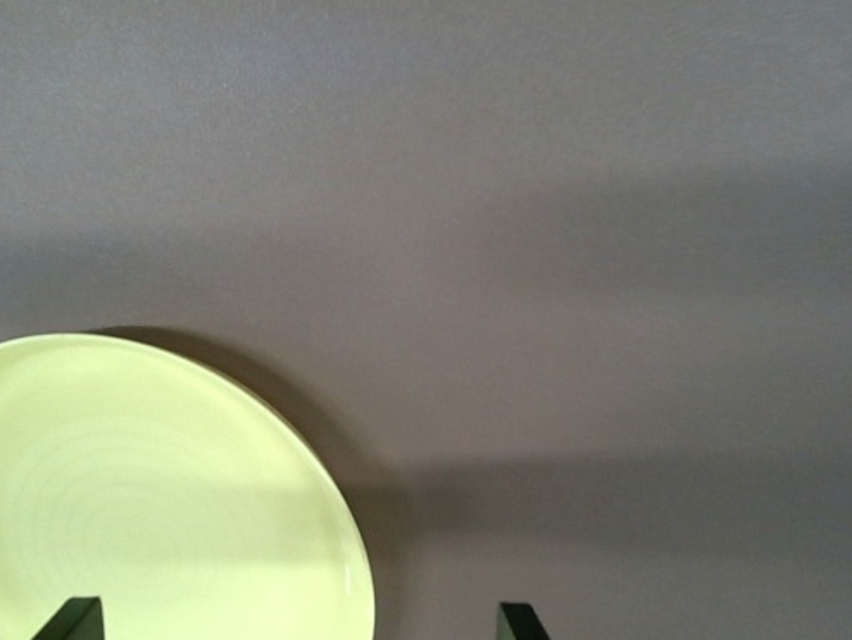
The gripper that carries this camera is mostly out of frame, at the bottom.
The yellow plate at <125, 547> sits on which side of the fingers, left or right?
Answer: Left
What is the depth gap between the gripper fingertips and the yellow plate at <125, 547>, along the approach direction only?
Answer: 8.5 centimeters
